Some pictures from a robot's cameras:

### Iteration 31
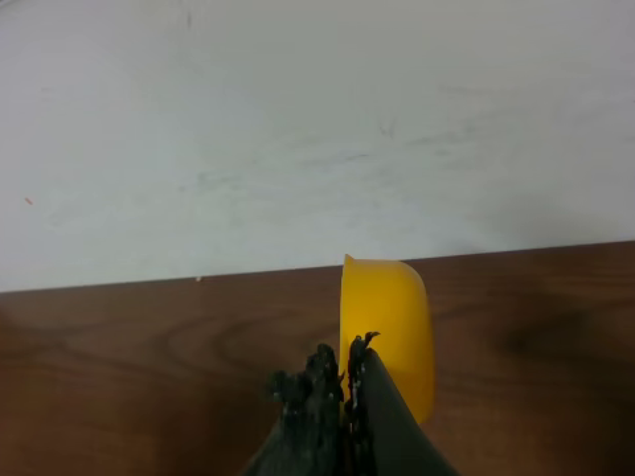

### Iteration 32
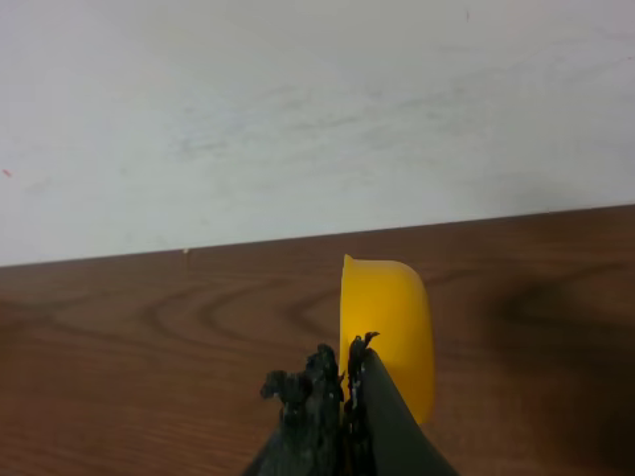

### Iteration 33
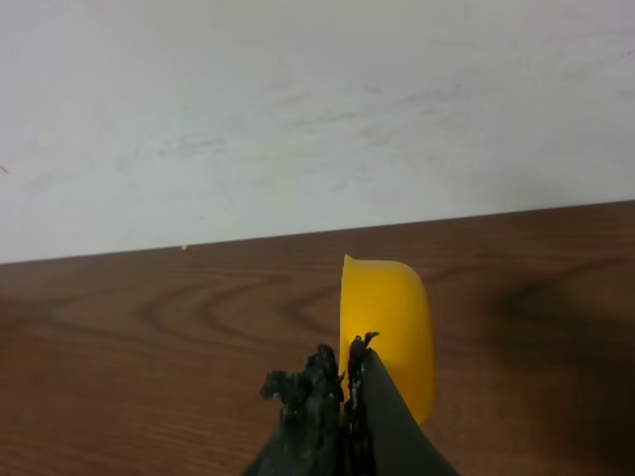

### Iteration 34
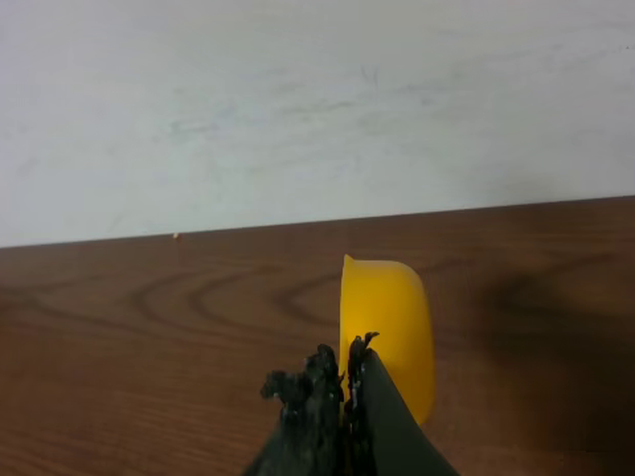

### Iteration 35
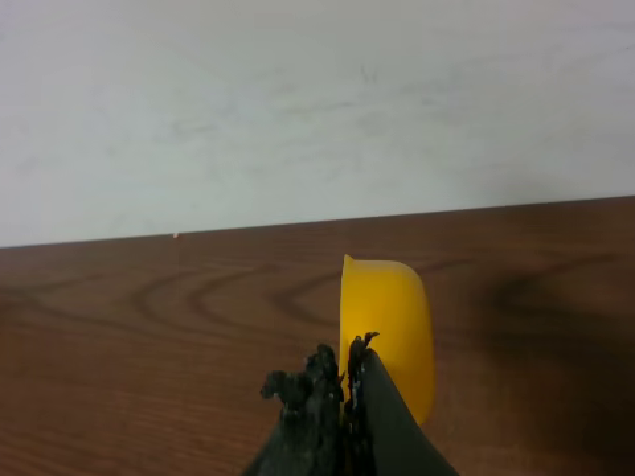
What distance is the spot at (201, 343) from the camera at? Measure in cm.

Looks like 43.3 cm.

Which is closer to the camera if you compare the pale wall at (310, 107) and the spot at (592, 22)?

The spot at (592, 22), by the look of it.

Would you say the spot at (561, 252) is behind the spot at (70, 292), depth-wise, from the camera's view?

No.

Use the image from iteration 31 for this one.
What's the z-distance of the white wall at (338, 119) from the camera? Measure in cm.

About 37.3 cm.

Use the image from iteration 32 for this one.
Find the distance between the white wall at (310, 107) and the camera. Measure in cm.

I'd say 37.9 cm.

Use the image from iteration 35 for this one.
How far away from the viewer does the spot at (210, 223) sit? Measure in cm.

The depth is 54.1 cm.

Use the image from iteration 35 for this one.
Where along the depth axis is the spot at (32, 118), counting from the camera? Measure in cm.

It's roughly 47.7 cm from the lens.

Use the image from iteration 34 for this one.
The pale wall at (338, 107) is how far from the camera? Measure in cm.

Maybe 37.7 cm.

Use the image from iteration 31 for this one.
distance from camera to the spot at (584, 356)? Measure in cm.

Maybe 32.5 cm.

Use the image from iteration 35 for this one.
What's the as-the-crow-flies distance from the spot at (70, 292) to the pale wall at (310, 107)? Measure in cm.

My estimate is 41.3 cm.

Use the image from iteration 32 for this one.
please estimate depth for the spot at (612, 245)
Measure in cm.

I'd estimate 35.5 cm.

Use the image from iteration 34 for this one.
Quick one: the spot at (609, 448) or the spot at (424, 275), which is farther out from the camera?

the spot at (424, 275)

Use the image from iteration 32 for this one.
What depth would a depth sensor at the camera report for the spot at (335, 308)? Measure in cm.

I'd estimate 42.1 cm.

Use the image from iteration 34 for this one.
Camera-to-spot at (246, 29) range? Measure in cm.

34.5 cm, roughly.

